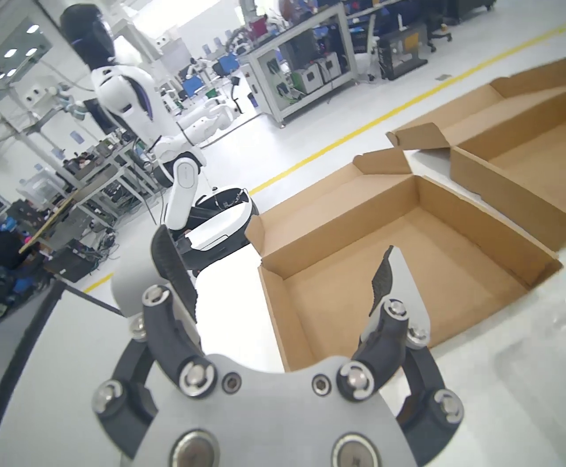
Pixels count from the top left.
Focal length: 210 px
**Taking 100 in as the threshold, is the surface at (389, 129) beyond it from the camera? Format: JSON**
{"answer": false}

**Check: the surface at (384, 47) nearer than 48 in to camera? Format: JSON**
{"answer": false}

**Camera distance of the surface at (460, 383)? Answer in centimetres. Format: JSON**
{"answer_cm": 21.5}

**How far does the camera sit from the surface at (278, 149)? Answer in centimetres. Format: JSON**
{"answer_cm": 252.5}

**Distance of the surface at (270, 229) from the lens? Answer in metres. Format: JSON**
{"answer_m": 0.546}

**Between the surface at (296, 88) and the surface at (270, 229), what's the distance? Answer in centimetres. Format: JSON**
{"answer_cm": 299.2}

